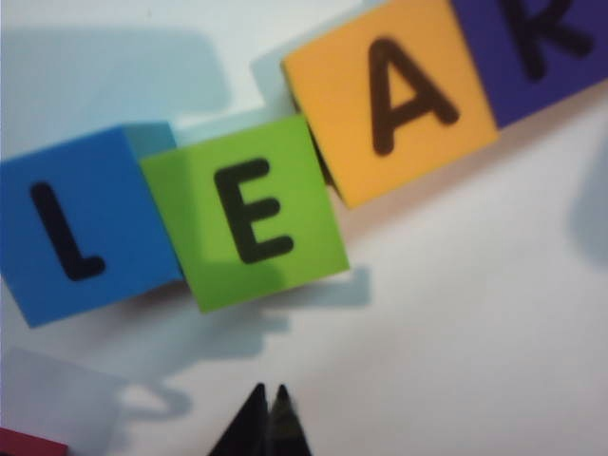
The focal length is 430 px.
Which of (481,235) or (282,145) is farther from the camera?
(481,235)

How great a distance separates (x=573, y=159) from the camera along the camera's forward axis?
0.608ft

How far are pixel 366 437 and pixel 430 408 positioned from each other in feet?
0.11

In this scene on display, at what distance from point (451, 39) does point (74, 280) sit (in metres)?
0.13

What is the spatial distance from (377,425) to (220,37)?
0.19 metres

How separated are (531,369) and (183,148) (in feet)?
0.62

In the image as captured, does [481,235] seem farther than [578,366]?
No

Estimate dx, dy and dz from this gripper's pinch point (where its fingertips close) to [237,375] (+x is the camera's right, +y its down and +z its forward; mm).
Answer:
(-25, 29, 103)

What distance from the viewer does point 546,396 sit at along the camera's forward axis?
21.4 cm

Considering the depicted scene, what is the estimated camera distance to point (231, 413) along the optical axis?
20.3 cm

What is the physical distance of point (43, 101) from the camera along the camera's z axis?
0.16 m

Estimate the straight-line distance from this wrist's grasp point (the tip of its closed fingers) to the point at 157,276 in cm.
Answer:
5.5

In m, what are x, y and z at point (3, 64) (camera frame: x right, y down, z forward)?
(-0.115, -0.061, 0.159)

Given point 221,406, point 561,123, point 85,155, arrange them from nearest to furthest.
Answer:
1. point 85,155
2. point 561,123
3. point 221,406

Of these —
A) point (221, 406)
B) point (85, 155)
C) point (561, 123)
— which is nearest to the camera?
point (85, 155)

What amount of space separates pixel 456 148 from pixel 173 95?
108mm

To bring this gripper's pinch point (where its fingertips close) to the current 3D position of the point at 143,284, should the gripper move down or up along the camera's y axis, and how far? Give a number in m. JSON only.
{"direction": "up", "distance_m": 0.021}

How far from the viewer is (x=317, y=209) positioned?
0.13m

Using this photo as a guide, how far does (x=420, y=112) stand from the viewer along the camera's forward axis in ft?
0.41

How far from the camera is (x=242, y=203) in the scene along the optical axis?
125mm

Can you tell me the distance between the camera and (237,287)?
0.13 metres

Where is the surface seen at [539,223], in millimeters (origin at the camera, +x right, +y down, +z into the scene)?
(100, -2, 191)

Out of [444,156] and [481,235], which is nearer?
[444,156]

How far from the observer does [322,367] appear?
0.658 feet

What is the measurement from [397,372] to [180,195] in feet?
0.45

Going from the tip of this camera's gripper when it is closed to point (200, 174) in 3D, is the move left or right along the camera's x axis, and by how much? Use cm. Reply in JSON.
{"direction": "left", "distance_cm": 2.2}

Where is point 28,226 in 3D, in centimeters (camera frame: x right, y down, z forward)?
(-8.0, -0.1, 12.2)
